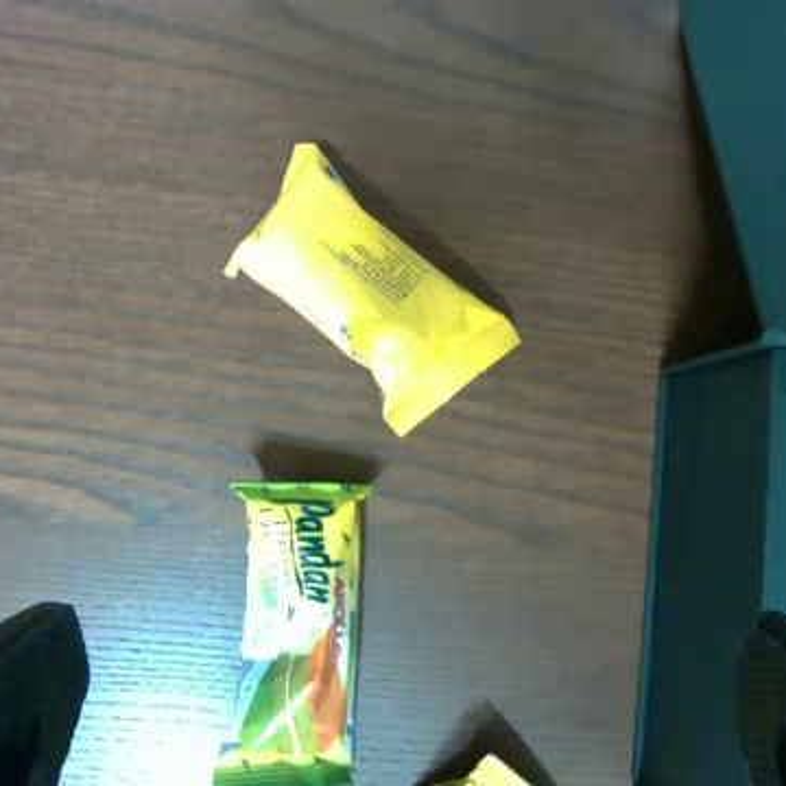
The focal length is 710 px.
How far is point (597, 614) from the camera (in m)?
0.306
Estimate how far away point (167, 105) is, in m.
0.306
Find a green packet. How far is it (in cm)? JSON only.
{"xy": [291, 743], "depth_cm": 27.0}
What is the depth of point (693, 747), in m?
0.264
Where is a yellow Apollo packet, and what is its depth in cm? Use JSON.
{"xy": [411, 326], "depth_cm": 27.5}
